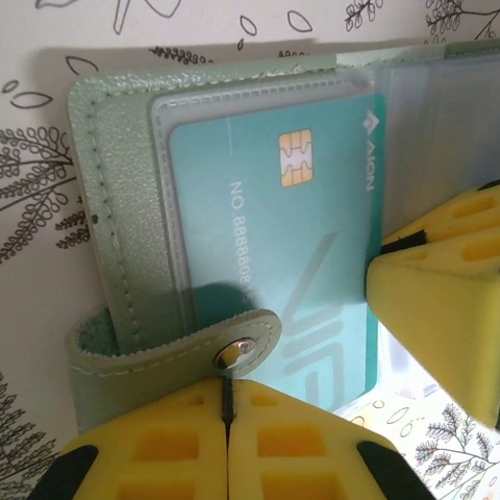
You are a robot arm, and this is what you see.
Pointing the fingers straight at the teal credit card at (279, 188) calls for a shift of 0 inches to the right and 2 inches up.
